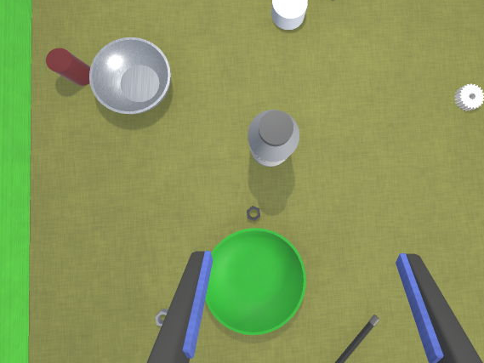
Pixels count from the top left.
Forward gap along the approach axis between gripper tips and the bottle? In inches, please. Round it.
5 inches forward.
How far away along the pointing direction is point (221, 14) from the gripper fingertips? In inches, please. Round it.
Point (221, 14): 14 inches.
How much reach is still needed along the approach axis to get level with the nut seen at (158, 317)? In inches, please. Round it.
Approximately 3 inches.
Is the tool tip closer to the bowl seen at (255, 281) or the cylinder seen at (68, 66)?
Closer one's the bowl.
